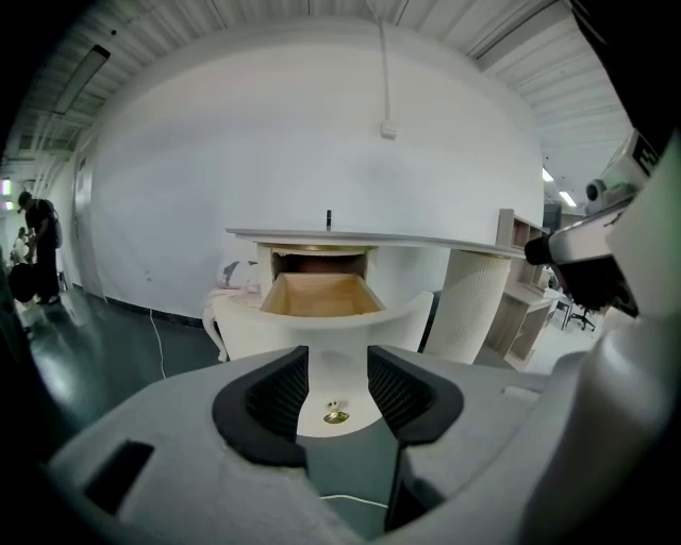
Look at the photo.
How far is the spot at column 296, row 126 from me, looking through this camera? 69.7 cm
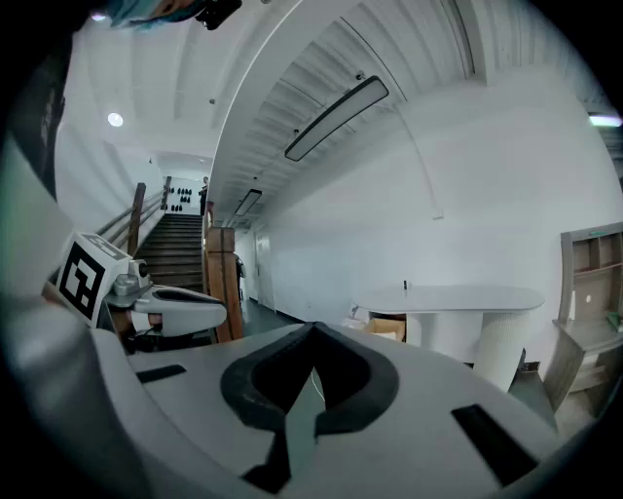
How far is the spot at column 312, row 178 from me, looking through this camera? 217.3 cm
